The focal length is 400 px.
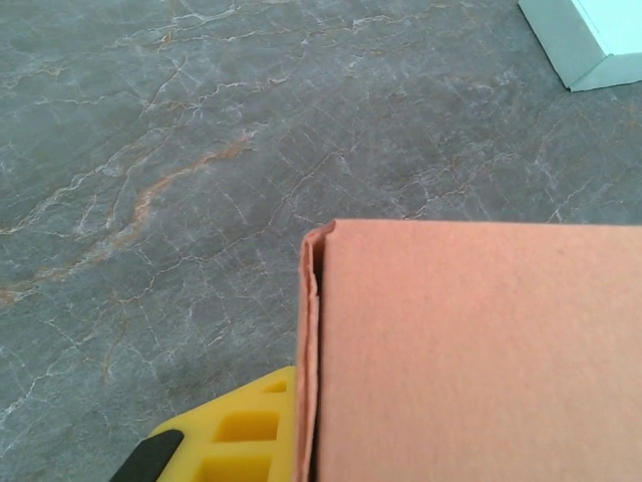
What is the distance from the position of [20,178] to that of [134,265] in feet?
0.242

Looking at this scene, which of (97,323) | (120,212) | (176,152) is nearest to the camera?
(97,323)

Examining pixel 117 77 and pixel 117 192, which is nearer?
pixel 117 192

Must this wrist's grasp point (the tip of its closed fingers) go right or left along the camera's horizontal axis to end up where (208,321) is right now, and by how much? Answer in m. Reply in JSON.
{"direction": "left", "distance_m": 0.058}

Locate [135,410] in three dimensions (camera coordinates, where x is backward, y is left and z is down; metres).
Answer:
(-0.184, 0.085, 0.079)

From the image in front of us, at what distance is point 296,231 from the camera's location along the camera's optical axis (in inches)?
9.31

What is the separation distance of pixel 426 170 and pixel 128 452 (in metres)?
0.243

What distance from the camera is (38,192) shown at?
7.95 inches

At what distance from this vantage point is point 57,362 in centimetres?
18.1

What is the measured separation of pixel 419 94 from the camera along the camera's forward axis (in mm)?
303

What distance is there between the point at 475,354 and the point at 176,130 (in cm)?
22.8

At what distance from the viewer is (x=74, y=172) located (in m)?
0.210

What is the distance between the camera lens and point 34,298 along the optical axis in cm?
18.6

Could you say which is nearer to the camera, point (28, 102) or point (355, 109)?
point (28, 102)

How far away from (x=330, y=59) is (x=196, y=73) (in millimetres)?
98

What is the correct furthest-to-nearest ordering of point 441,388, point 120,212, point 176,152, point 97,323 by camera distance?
point 176,152
point 120,212
point 97,323
point 441,388

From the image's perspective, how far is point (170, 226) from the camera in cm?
21.6

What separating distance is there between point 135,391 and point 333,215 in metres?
0.144

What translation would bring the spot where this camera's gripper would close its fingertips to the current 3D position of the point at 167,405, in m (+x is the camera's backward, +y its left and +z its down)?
(-0.095, 0.073, 0.044)

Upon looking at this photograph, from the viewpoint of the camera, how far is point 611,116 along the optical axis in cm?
36.7

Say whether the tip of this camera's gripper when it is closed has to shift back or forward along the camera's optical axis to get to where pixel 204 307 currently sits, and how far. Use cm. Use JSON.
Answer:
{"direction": "forward", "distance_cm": 11.4}

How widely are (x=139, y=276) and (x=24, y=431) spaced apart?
0.264ft

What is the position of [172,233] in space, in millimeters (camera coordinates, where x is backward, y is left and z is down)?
(-215, 79, -5)

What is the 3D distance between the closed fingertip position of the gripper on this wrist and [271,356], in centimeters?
12.1

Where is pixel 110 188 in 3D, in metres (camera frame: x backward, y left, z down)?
(-0.213, 0.112, -0.029)

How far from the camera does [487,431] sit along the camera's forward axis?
0.045 meters

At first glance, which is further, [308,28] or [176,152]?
[308,28]
